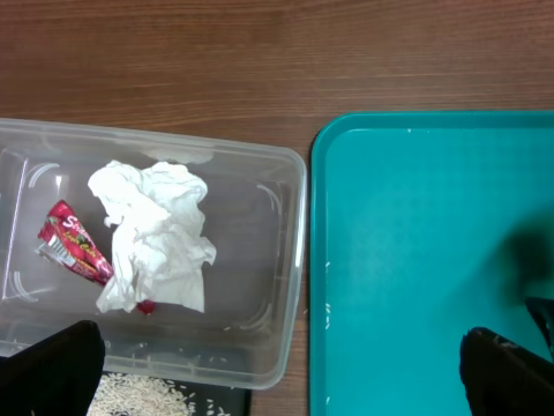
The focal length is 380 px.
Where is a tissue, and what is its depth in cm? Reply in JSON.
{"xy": [150, 197], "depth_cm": 35.0}
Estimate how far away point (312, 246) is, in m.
0.378
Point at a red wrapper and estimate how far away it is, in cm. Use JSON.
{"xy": [68, 249], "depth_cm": 35.3}
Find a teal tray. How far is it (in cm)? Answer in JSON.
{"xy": [448, 190], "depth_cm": 38.5}
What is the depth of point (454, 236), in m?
0.381
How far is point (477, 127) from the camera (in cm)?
39.0
